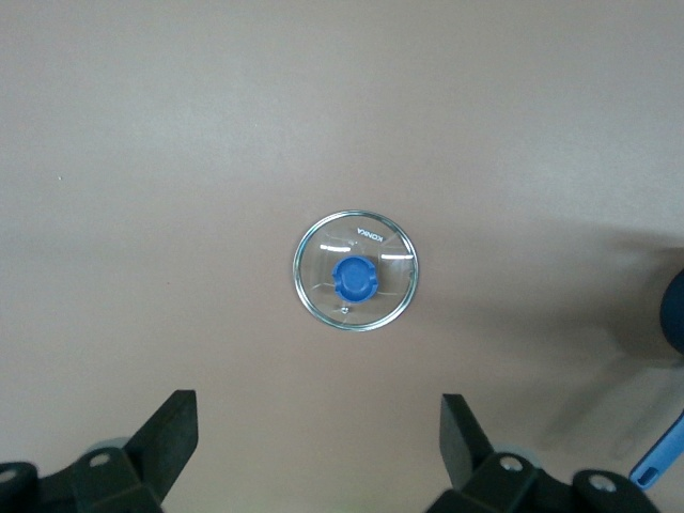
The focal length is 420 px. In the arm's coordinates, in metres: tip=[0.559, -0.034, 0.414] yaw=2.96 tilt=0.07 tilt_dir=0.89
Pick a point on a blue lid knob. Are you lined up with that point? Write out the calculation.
Blue lid knob: at (355, 275)
Going straight down, the gripper lands at: (347, 266)
Offset right in the picture ~ 0.010 m
Offset up in the picture ~ -0.011 m
Picture right, in the arm's axes = (cos(yaw), sin(yaw)) = (cos(2.96), sin(2.96)) = (-0.984, 0.181)
Picture up, in the arm's axes = (-sin(yaw), cos(yaw)) = (-0.181, -0.984)
Move = offset right * picture right + offset up * picture up = 0.010 * (-0.984, 0.181) + (-0.011) * (-0.181, -0.984) = (-0.008, 0.013) m
New position = tip + move = (0.559, -0.034) + (-0.008, 0.013) = (0.551, -0.021) m
Distance to move = sqrt((-0.008)**2 + 0.013**2) = 0.015 m
Lined up (within 0.02 m)? 0.015 < 0.02, so yes
